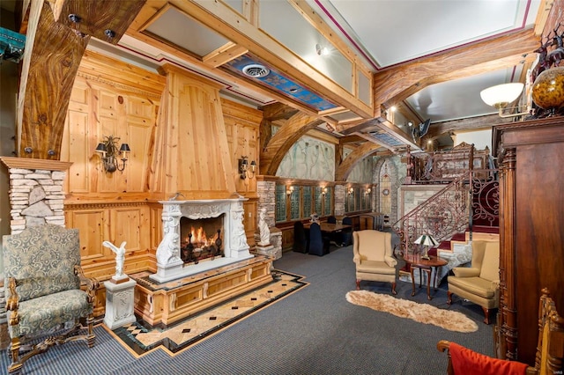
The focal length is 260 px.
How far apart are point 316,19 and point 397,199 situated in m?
11.6

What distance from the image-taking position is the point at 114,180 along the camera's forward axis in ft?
14.1

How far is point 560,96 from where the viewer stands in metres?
1.60

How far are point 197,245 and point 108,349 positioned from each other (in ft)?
6.86

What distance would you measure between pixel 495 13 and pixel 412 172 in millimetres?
5600

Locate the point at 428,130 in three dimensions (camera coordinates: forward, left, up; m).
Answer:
(8.27, -4.60, 1.78)

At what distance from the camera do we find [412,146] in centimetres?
775

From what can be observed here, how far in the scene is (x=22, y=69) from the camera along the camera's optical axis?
3051 millimetres

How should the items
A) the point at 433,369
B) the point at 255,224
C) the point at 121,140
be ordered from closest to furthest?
the point at 433,369 → the point at 121,140 → the point at 255,224

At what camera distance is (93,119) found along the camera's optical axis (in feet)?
13.4

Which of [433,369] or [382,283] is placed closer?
[433,369]

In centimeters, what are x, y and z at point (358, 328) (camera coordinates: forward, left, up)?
(364, -105, -195)

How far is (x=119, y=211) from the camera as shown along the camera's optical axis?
4387 millimetres

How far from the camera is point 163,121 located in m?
4.61

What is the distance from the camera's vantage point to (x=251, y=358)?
3025 mm

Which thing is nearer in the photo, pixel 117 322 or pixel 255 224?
pixel 117 322

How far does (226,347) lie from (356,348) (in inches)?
62.5

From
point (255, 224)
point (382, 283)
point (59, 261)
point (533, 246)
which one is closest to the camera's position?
point (533, 246)

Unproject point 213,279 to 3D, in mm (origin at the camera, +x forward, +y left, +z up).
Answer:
(4441, 1150, -1551)

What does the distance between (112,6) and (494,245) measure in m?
5.62

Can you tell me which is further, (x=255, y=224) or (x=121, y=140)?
(x=255, y=224)

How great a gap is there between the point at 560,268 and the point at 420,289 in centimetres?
402

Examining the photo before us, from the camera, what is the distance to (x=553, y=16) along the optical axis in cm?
252
